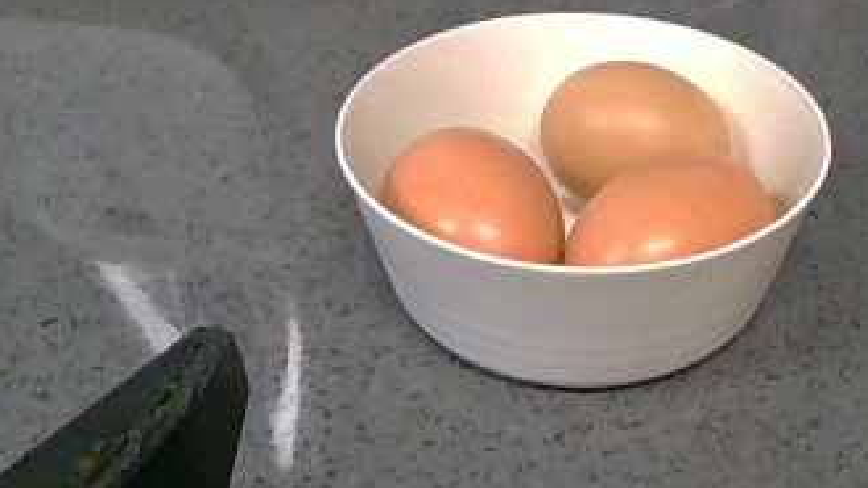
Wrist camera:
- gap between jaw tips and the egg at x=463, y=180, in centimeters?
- ~14.6 centimetres
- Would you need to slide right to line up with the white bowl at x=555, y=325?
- No
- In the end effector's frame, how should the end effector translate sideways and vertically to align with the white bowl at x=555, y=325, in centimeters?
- 1.1 centimetres to the left and 7.5 centimetres down
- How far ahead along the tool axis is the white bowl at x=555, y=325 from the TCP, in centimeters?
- ~9.3 centimetres
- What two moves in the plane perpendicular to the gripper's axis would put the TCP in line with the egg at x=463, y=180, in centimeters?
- 3.2 centimetres to the left and 6.3 centimetres down
